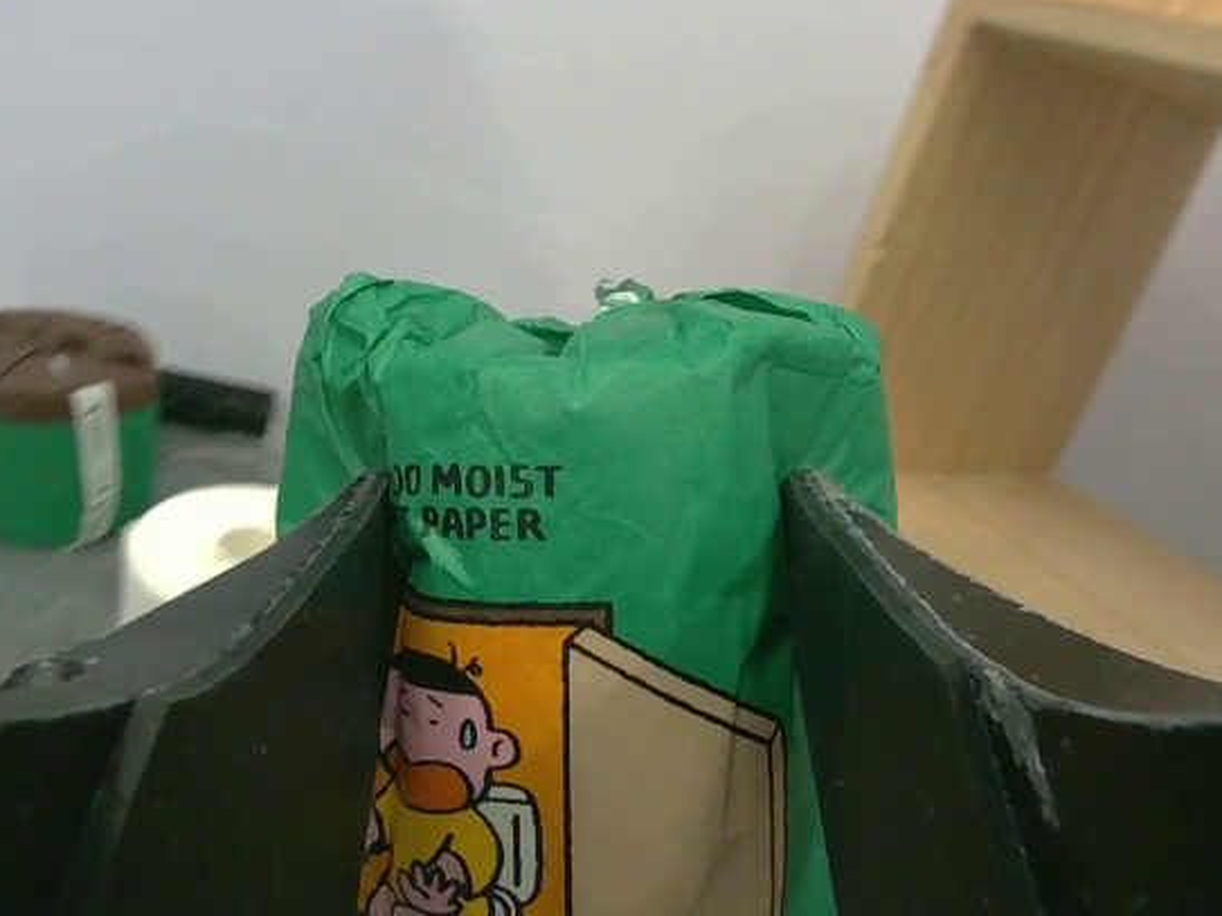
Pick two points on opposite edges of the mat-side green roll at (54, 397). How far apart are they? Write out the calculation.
Real size ≈ 14.3 cm
Edge pixels: (54, 311), (54, 545)
Apparent size = 545 - 311 = 234 px
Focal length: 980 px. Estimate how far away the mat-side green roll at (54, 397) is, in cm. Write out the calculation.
Distance from the camera = focal length * real size / apparent size = 980 * 14.3 / 234 = 59.9 cm
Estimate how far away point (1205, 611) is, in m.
0.427
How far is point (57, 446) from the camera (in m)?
0.545
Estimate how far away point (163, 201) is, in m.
0.755
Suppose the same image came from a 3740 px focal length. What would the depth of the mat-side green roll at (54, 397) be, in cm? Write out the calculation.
Distance from the camera = focal length * real size / apparent size = 3740 * 14.3 / 234 = 228.6 cm
